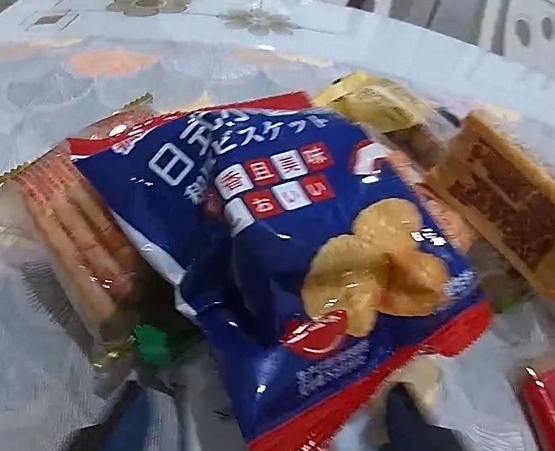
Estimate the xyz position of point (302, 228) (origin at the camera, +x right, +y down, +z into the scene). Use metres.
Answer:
(0.006, 0.001, 0.097)

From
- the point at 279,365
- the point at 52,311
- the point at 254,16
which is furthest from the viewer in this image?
the point at 254,16

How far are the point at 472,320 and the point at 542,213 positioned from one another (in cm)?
5.6

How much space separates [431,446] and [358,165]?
0.241 feet

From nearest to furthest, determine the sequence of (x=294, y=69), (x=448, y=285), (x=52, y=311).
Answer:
1. (x=448, y=285)
2. (x=52, y=311)
3. (x=294, y=69)

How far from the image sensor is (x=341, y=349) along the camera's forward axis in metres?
0.09

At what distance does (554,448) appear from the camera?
0.12 metres

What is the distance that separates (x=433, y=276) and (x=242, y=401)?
0.06 metres

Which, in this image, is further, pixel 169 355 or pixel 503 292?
pixel 503 292

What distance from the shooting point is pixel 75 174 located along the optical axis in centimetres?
12.4

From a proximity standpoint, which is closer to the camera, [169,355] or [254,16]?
[169,355]

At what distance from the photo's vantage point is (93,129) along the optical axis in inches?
5.52

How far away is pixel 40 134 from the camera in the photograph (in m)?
0.19

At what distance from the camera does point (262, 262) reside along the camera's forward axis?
0.306 feet

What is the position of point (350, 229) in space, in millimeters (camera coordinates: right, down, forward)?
(17, 1, 99)

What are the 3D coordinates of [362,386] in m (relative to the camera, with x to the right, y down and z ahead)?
(0.019, 0.036, 0.088)

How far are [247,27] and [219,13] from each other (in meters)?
0.04

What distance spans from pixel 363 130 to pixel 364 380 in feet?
0.23

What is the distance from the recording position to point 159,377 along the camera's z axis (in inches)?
4.75

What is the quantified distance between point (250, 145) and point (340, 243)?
0.03 meters

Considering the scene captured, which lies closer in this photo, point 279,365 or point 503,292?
point 279,365

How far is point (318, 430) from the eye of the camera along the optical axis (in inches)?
3.10

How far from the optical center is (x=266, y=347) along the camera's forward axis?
0.278 feet
